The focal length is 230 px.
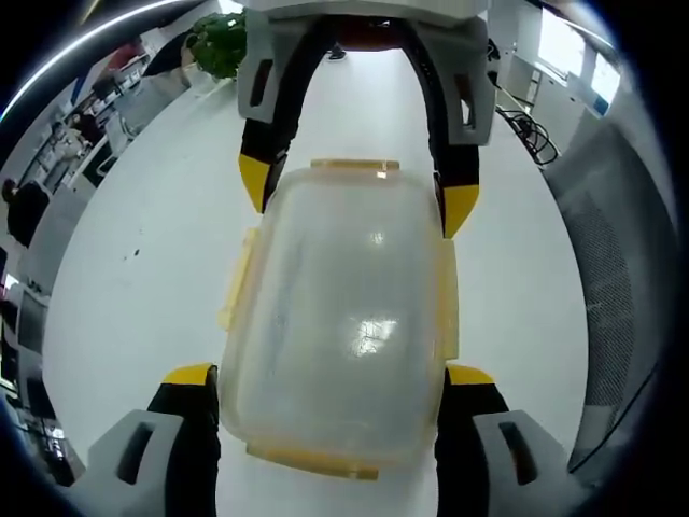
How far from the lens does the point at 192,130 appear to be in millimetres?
403

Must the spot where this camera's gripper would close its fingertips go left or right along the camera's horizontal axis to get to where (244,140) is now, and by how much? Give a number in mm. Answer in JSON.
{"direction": "left", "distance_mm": 51}

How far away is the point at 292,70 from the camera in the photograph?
0.080 metres

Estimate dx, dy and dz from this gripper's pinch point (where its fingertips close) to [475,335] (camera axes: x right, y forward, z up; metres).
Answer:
(0.112, 0.028, -0.009)

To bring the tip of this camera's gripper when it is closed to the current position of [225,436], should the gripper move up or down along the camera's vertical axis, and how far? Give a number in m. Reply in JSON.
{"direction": "down", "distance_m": 0.101}

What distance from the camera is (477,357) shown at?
0.474 feet

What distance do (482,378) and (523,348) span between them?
4.35 inches

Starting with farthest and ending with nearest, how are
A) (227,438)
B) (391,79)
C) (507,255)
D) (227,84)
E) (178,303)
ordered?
(227,84) > (391,79) > (178,303) > (507,255) > (227,438)

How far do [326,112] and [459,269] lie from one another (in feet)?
1.041

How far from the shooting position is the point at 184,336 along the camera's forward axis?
0.593ft

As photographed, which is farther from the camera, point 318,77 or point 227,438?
point 318,77

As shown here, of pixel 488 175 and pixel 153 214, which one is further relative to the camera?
pixel 153 214

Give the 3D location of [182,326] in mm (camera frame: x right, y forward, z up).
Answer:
(-159, 185, -67)

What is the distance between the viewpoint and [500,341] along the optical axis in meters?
0.146

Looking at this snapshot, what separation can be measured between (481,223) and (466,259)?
0.049 meters

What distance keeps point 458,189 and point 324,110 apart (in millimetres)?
325

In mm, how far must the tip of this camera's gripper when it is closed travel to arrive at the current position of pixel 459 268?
129

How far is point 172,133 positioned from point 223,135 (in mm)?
303

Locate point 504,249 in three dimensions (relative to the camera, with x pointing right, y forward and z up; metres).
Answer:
(0.163, 0.181, 0.012)

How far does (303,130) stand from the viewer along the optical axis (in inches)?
11.87

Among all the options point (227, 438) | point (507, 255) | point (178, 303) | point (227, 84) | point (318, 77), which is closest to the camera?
point (227, 438)

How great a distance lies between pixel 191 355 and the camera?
171 mm

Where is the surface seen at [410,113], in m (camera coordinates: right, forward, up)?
(0.116, 0.299, 0.238)

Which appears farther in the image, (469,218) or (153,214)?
(153,214)

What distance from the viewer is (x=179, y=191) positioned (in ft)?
0.941

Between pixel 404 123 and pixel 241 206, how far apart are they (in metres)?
0.257

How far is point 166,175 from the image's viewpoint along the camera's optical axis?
32.5 cm
